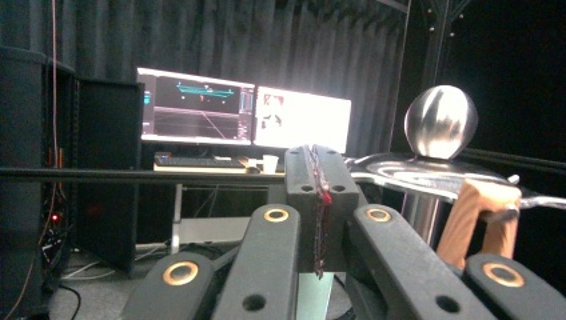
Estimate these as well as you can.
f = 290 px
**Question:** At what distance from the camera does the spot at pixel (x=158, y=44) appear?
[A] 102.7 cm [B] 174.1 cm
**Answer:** [B]

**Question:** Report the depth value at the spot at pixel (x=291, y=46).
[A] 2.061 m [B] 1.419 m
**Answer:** [A]

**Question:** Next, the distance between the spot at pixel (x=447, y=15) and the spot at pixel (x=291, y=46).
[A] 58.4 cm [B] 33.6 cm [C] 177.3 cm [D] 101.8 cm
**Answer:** [D]

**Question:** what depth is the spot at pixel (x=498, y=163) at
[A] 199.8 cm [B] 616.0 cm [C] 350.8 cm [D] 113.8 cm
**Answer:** [D]

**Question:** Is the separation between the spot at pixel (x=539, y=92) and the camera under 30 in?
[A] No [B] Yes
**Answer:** [A]

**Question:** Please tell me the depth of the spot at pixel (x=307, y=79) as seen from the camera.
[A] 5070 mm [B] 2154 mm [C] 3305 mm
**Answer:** [B]

